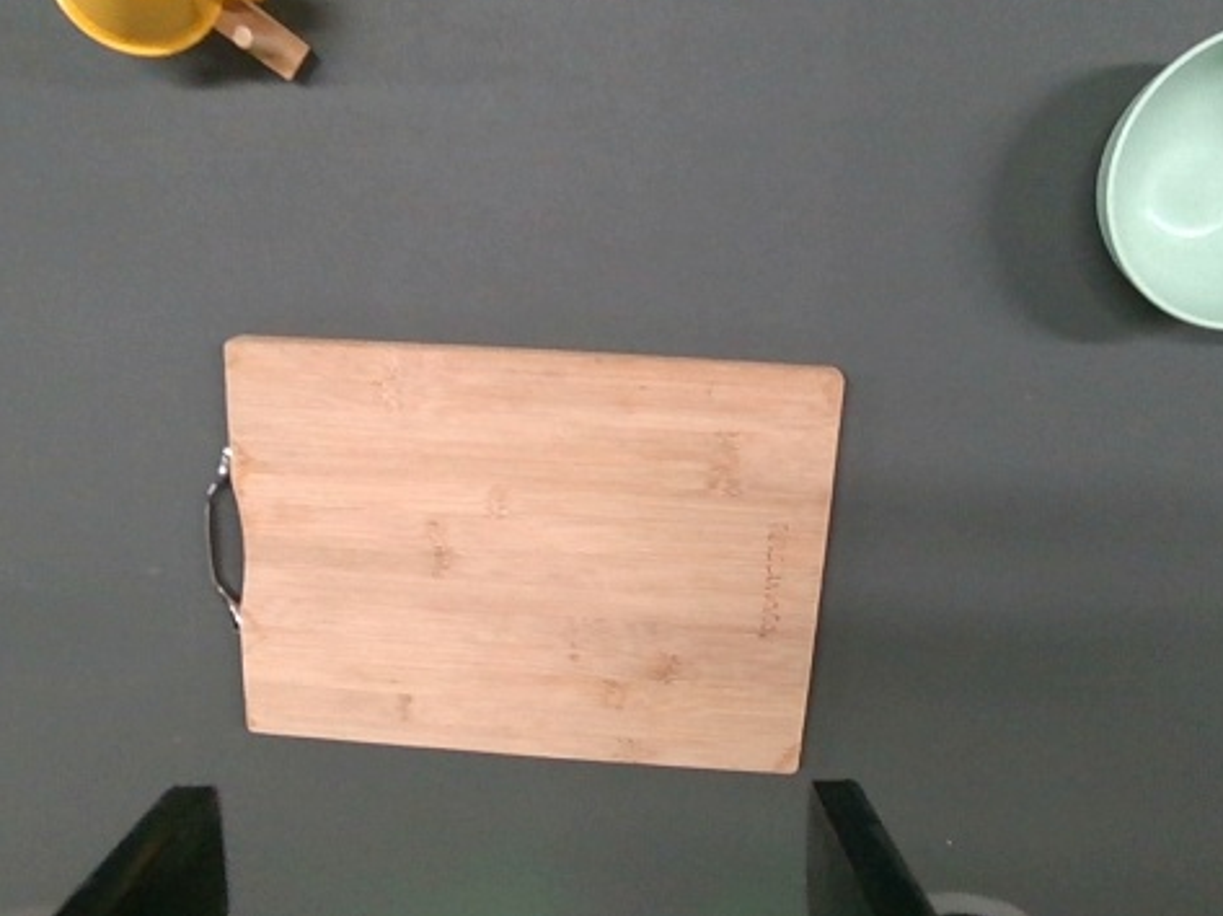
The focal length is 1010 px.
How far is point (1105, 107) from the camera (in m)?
0.493
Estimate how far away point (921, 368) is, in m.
0.532
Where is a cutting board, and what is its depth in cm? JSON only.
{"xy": [518, 549], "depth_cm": 56.2}
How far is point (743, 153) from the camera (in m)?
0.510
